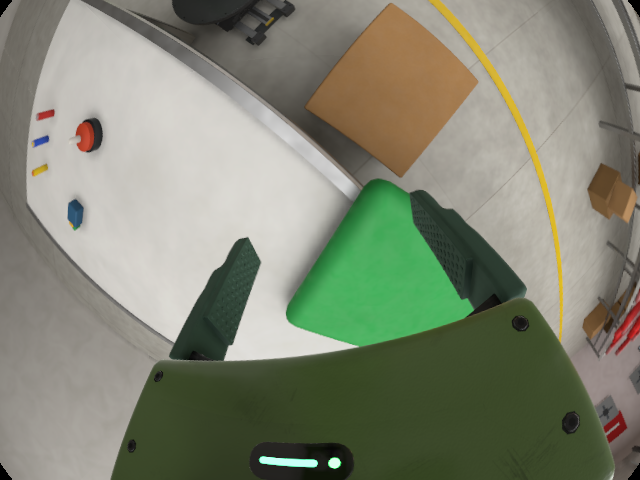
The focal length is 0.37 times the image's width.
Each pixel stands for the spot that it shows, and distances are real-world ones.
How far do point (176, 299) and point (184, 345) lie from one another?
79.2 cm

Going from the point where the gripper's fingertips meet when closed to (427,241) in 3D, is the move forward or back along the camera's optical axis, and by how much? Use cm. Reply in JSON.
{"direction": "back", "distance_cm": 3.0}

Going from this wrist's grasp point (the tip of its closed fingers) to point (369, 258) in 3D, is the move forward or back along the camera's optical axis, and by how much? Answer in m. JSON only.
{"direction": "forward", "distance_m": 0.337}

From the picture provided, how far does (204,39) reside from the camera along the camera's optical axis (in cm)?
87.9

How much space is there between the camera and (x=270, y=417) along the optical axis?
0.119 feet

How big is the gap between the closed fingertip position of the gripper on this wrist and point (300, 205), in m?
0.386

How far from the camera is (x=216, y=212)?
0.533 metres

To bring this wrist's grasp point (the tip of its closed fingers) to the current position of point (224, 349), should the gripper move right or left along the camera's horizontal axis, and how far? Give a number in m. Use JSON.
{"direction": "left", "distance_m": 0.052}

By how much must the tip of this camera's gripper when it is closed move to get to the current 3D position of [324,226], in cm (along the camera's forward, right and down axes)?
(40.2, 0.4, -2.5)

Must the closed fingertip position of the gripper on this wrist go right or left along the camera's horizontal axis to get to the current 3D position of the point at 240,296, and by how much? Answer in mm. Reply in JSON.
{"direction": "left", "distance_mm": 49}

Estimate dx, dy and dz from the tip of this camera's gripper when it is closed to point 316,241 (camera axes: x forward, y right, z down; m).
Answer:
(0.423, -0.015, 0.010)

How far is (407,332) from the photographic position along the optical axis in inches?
24.26

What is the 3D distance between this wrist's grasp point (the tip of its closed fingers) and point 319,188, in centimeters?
37.0

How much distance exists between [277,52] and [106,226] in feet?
3.745

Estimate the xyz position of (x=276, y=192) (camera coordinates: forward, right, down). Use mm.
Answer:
(507, -96, -105)

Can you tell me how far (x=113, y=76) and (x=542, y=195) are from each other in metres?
2.535

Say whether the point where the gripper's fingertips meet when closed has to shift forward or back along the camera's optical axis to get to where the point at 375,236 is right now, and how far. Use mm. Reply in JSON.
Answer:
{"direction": "forward", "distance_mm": 309}

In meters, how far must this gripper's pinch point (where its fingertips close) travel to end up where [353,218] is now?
0.318

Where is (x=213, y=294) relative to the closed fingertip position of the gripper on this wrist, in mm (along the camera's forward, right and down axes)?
(-42, -58, 33)

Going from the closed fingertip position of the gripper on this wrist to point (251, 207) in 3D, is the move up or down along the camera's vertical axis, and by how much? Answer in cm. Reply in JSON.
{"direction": "up", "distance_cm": 6.9}
